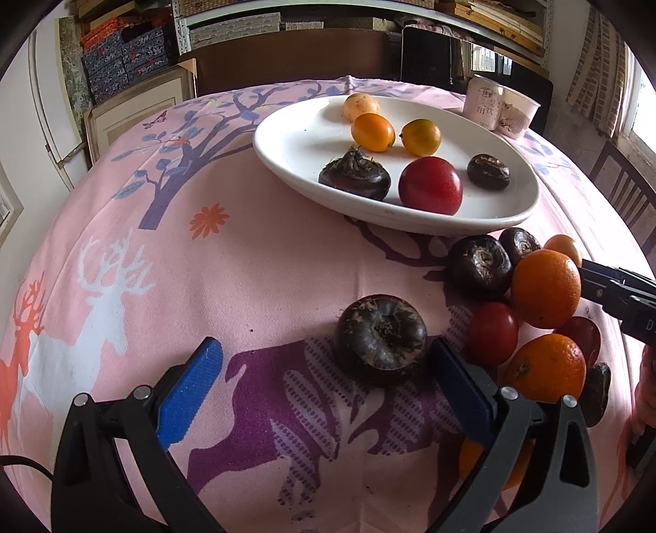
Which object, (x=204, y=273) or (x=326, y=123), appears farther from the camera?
(x=326, y=123)

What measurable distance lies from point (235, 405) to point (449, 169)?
0.555 feet

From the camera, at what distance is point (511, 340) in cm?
9.2

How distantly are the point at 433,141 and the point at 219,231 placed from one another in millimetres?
194

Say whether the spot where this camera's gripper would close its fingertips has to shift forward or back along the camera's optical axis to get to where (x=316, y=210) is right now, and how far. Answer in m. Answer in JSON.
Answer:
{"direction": "forward", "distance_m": 0.040}

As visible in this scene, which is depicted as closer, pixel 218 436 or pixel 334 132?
pixel 218 436

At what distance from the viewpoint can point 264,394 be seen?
102 mm

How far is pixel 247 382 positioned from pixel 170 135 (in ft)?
1.234

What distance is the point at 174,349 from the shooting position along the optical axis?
11.3cm

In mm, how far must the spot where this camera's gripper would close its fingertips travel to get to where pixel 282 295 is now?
31

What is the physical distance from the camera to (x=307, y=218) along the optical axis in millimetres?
166

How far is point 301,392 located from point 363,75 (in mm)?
1156

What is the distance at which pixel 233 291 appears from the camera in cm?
13.4

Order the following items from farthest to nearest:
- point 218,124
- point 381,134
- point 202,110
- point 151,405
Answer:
point 202,110
point 218,124
point 381,134
point 151,405

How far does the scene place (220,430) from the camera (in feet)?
0.297

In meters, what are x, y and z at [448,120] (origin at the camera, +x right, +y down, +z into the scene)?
(0.153, -0.185, 0.244)

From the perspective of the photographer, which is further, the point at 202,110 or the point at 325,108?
the point at 202,110

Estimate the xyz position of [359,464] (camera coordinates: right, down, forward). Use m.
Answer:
(0.015, 0.083, 0.083)

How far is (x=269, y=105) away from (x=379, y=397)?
0.404 meters

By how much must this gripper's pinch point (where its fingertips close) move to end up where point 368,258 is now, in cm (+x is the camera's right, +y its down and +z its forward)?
(2.6, -4.1, 1.6)

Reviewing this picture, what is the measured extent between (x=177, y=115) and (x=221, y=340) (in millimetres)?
450

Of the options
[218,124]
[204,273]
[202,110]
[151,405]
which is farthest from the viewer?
[202,110]

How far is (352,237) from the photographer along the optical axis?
6.16 inches

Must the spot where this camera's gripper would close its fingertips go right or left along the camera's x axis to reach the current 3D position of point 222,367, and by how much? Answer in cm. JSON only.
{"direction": "left", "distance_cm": 5.0}

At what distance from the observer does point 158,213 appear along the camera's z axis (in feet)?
0.581

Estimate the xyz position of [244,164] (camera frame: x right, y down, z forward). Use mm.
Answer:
(-74, -97, 210)

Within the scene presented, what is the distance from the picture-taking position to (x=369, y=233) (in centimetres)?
15.8
